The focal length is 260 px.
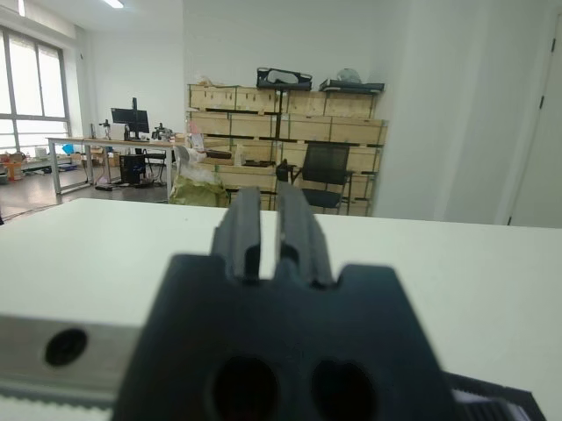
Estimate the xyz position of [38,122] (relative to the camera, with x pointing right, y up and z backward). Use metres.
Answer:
(-3.548, 1.393, -3.923)

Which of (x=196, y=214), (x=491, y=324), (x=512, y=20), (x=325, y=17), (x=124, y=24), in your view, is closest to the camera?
(x=491, y=324)

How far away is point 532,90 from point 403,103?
891 mm

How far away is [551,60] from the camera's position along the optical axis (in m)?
1.746

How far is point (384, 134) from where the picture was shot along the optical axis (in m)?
2.445

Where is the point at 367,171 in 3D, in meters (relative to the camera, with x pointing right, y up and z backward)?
(0.976, 0.402, -2.542)

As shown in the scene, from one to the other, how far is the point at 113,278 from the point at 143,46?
4.406m

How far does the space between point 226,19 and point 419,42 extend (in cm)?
186.7

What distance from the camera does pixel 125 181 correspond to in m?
3.410

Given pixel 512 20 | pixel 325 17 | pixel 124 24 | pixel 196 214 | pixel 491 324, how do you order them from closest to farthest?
pixel 491 324 < pixel 196 214 < pixel 512 20 < pixel 325 17 < pixel 124 24

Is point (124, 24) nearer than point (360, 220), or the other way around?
point (360, 220)

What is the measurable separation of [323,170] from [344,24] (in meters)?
1.538

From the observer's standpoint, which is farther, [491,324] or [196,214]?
[196,214]

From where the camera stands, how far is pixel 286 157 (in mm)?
2631

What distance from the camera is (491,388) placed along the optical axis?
0.167 meters

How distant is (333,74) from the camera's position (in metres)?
2.745

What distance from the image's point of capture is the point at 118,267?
1.155ft

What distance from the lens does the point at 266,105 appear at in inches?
100.16

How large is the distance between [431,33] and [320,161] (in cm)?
130.6

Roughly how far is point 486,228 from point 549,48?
2292 millimetres

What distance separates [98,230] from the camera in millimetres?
476

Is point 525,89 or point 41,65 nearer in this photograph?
point 525,89

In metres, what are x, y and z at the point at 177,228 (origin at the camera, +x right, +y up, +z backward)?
(-0.176, -0.032, -0.506)
